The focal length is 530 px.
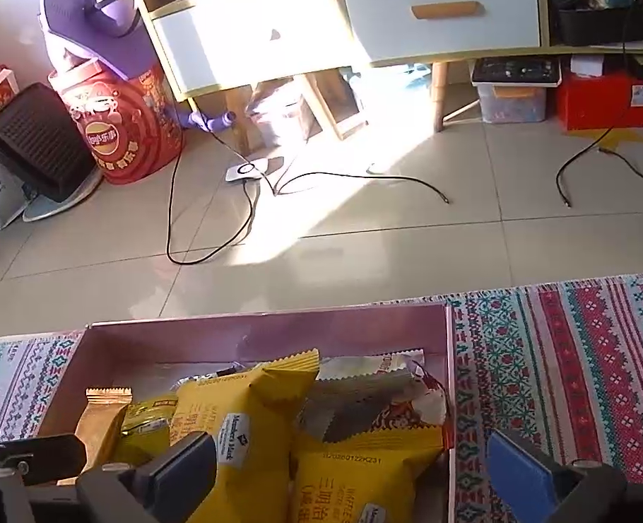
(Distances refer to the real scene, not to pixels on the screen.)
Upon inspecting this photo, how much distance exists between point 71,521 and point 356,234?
0.88 metres

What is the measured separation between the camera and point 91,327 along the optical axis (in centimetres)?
35.0

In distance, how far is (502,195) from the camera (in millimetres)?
919

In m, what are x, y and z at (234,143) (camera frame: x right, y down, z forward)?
(-0.206, -0.282, 1.220)

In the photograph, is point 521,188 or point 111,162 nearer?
point 521,188

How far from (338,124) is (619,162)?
615 millimetres

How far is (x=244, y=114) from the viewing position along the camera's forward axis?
1.17 m

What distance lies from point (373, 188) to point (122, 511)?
98.2cm

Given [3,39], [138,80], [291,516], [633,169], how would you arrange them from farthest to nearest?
[3,39], [138,80], [633,169], [291,516]

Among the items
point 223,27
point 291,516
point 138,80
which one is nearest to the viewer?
point 291,516

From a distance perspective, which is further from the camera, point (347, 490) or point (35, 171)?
point (35, 171)

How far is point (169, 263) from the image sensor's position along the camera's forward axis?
3.328 feet

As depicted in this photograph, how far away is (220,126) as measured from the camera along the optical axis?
117.2cm

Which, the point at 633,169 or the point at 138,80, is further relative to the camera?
the point at 138,80

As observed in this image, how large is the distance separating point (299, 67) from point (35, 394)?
2.797ft

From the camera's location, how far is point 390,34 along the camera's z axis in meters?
0.95

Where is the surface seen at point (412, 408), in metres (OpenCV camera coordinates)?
(0.043, 0.070, 0.242)

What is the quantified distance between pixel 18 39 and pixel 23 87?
156mm

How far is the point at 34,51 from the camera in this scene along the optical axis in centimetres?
132.0

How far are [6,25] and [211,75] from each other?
81.5 centimetres

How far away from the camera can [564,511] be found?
0.07 meters

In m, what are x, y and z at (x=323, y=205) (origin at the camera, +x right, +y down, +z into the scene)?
(0.004, -0.110, 1.026)

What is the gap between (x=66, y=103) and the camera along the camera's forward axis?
118.7 cm
